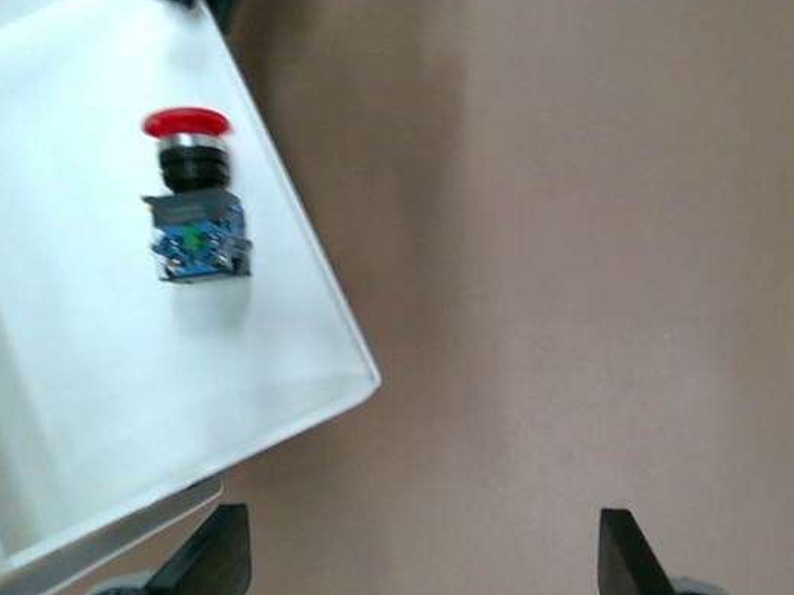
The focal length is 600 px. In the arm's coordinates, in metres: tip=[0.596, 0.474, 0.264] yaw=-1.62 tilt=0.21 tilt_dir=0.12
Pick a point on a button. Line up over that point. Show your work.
Button: at (193, 188)
Spot straight below the gripper: (464, 421)
Error right in the image ≈ -0.119 m
Error up in the image ≈ 0.125 m
Image right, in the arm's axes = (cos(yaw), sin(yaw)) = (cos(-1.62), sin(-1.62)) = (-0.049, -0.999)
Image up, in the arm's axes = (-sin(yaw), cos(yaw)) = (0.999, -0.049)
Move = error right * image right + error up * image up = -0.119 * (-0.049, -0.999) + 0.125 * (0.999, -0.049) = (0.131, 0.113) m
New position = tip + move = (0.596, 0.474) + (0.131, 0.113) = (0.727, 0.587) m
Distance to move = sqrt(0.131^2 + 0.113^2) = 0.173 m
Already lined up (within 0.02 m)? 0.173 >= 0.02, so no
